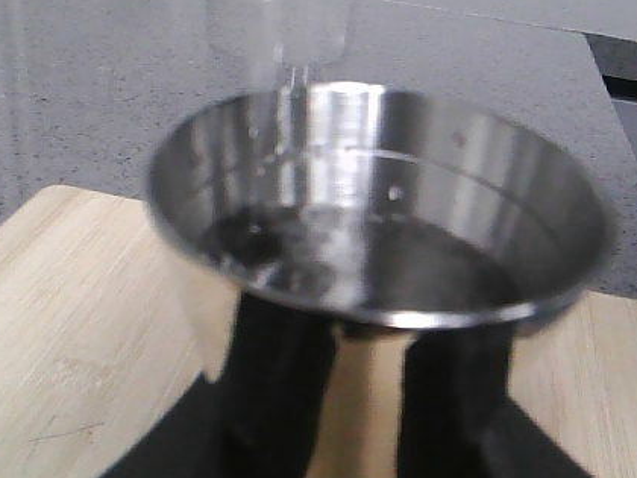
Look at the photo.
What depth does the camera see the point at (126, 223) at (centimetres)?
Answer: 31.8 cm.
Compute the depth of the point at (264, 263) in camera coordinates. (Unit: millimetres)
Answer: 96 mm.
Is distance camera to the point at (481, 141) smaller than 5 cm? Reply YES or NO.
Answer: NO.
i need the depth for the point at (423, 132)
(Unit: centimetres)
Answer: 10.1 cm.
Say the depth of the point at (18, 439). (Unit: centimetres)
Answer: 22.4 cm.
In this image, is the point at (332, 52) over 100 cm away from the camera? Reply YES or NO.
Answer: NO.
